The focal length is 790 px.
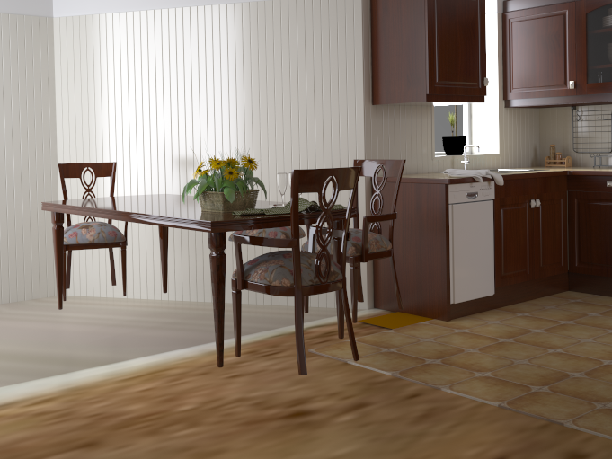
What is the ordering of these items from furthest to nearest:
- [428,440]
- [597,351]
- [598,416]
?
[597,351]
[598,416]
[428,440]

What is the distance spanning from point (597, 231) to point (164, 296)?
113 inches

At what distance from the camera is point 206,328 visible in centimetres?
456

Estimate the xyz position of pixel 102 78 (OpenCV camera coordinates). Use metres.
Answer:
(-1.40, -1.03, 5.35)

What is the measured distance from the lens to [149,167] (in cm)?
532

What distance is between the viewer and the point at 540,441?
2.81 m

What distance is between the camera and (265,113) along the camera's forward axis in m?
5.03

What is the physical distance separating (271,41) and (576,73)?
2.06 metres

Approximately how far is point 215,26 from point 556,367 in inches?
116

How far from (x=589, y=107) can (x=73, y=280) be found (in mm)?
3892

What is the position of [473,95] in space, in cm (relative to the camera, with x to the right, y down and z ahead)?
(102, -82, 482)

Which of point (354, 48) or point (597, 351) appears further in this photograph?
point (354, 48)

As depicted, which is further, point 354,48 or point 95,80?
point 95,80

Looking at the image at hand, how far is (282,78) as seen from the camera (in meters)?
4.97

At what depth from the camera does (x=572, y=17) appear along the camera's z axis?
5.27 metres

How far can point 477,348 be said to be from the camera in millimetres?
3999

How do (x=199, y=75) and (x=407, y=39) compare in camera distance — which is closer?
(x=407, y=39)

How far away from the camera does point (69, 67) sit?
5420 mm

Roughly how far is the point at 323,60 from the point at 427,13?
0.74 metres

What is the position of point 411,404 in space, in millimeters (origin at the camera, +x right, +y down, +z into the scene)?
(414, 686, 3208)

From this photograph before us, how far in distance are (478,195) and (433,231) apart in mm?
365

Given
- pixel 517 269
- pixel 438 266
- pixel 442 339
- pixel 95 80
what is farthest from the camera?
pixel 95 80

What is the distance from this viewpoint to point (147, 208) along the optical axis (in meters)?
3.50
